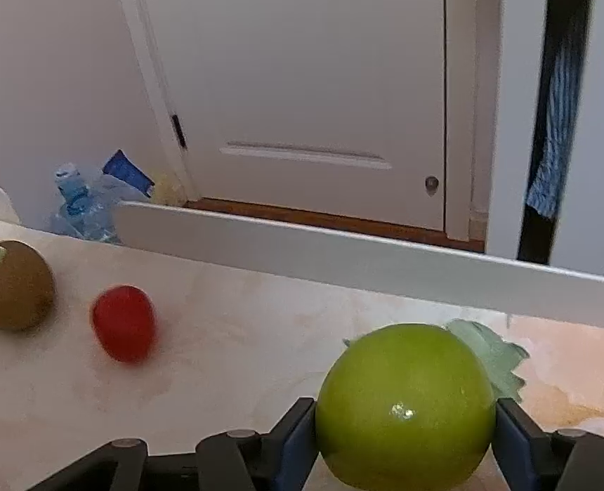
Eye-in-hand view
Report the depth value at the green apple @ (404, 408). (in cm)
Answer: ~10.6 cm
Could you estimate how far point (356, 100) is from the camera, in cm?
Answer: ~114.0 cm
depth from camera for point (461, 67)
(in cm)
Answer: ~97.6 cm
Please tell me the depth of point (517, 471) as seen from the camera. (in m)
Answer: ~0.093 m
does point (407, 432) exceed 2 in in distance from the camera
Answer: yes
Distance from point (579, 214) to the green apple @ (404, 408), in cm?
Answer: ~17.3 cm
